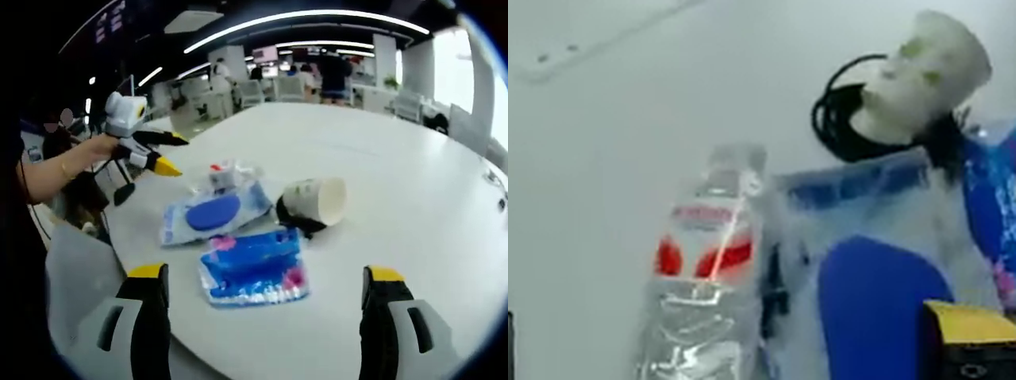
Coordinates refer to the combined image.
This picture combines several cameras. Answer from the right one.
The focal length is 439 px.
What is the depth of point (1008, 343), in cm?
7.9
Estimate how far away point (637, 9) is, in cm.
50.6
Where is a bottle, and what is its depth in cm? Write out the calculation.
Location: (701, 292)
Opposite edges: (648, 282), (760, 305)
Size in the image = √((760 - 648)² + (305 - 282)²) = 114 px
Real size ≈ 4.9 cm
Distance = focal length · real size / size in the image = 439 · 4.9 / 114 = 18.9 cm
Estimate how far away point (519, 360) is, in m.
0.20
